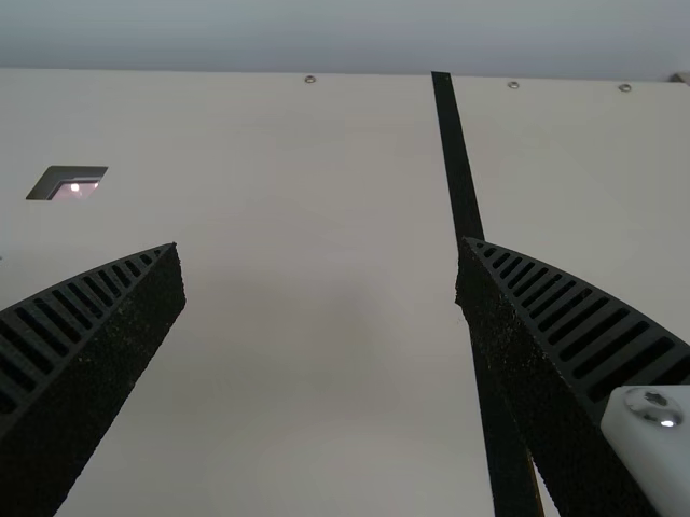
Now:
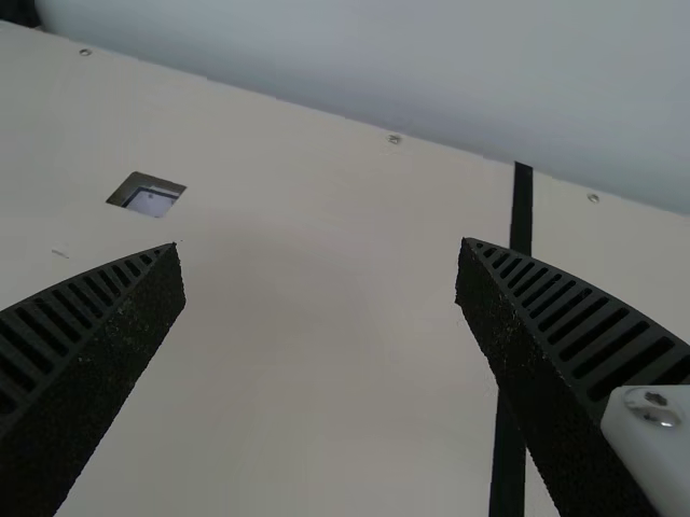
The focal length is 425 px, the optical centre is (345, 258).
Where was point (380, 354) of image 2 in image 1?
[336, 265]
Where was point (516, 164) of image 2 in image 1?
[433, 74]
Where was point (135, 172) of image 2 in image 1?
[52, 167]
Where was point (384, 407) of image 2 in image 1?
[351, 309]
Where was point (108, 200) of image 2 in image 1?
[28, 197]
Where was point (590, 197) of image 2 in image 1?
[510, 85]
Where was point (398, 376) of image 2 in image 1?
[359, 279]
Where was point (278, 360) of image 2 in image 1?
[235, 295]
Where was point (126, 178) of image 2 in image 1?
[43, 173]
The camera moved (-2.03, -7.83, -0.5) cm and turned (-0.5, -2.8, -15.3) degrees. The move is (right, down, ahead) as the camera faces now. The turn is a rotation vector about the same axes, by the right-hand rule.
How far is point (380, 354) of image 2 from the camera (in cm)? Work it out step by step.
Same point in image 1: (336, 265)
Lens distortion: small
Corrected for the turn = (336, 265) rotated by (0.5, 2.8, 15.3) degrees = (355, 261)
Shift in y = 261 - 354 = -93 px
Pixels from centre = 261 - 258 = 3 px
Depth = (focal length * move down - pixels from centre * move ahead) / shift = (425 * (-7.83) - 3 * (-0.5)) / (-93) = (-3327.75 - (-1.5)) / (-93) = -3326.25 / (-93) = 35.8 cm
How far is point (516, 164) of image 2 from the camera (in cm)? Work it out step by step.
Same point in image 1: (433, 74)
Lens distortion: small
Corrected for the turn = (433, 74) rotated by (0.5, 2.8, 15.3) degrees = (502, 100)
Shift in y = 100 - 164 = -64 px
Pixels from centre = 100 - 258 = -158 px
Depth = (focal length * move down - pixels from centre * move ahead) / shift = (425 * (-7.83) - (-158) * (-0.5)) / (-64) = (-3327.75 - 79) / (-64) = -3406.75 / (-64) = 53.2 cm
